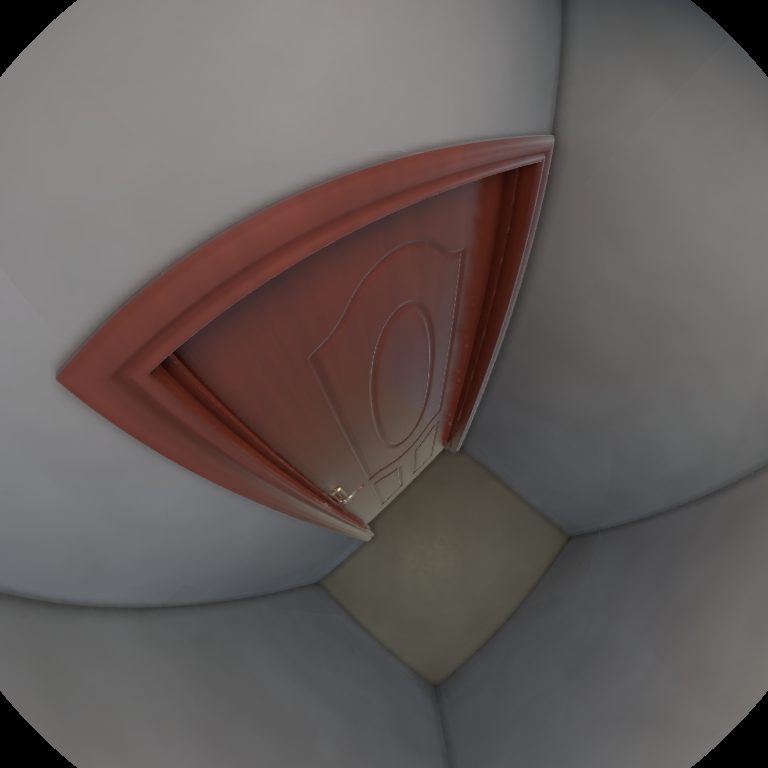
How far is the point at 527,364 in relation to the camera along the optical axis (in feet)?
3.768

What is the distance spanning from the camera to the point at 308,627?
105.9 centimetres

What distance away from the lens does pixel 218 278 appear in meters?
0.229

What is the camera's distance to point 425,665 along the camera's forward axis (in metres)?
1.363

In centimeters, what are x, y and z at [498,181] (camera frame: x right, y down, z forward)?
(29.7, -52.5, 60.4)

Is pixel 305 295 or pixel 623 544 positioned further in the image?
pixel 623 544

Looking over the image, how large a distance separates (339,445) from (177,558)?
1.786ft

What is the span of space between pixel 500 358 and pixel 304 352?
3.286ft

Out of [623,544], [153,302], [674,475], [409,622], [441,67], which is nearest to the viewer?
[153,302]

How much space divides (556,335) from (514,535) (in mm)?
1593

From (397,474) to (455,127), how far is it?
1.596 meters

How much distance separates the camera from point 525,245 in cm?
73.4

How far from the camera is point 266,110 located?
0.162 metres

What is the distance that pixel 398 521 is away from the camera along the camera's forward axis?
197.7cm

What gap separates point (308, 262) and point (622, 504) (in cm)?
172.6

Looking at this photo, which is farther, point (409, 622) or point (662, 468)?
point (409, 622)

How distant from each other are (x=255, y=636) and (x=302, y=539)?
43.7cm

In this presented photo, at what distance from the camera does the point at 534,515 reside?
1881mm

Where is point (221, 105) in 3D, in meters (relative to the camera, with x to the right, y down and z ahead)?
(-0.129, -0.221, 0.134)

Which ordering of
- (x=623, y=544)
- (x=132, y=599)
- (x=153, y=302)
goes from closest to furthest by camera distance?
(x=153, y=302), (x=132, y=599), (x=623, y=544)

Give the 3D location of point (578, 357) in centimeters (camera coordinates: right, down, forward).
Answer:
(70.3, -9.6, 91.0)

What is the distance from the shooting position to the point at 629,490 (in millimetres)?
1017
